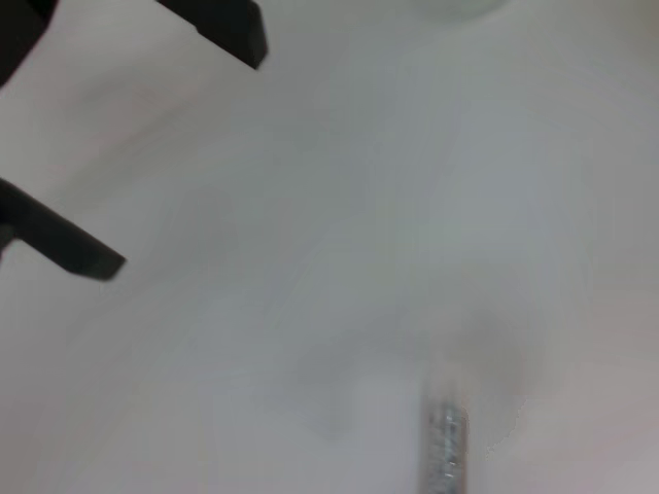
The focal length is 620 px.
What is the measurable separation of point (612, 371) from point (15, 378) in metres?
0.230

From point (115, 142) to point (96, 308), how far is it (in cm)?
6.9

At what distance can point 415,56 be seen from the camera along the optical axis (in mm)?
260

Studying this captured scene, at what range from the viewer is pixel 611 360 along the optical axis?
236 millimetres

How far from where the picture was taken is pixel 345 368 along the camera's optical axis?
242 mm

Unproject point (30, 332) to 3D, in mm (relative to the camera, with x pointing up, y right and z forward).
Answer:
(-34, -122, 251)

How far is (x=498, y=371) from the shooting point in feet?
0.782

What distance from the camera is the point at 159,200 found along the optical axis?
25.6 centimetres

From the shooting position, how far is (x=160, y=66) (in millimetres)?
265

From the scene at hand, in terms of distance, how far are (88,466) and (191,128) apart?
0.140 m

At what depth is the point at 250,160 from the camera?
0.841ft

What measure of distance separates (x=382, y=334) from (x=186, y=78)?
0.134 m

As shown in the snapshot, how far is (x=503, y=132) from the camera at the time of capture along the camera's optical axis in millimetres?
252

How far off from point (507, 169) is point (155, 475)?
181 millimetres

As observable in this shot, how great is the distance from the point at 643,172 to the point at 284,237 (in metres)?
0.143

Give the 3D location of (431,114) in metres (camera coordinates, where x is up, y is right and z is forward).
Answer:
(0.055, 0.039, 0.255)

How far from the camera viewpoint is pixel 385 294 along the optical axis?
0.245m

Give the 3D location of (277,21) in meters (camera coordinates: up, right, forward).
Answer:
(0.096, -0.025, 0.265)
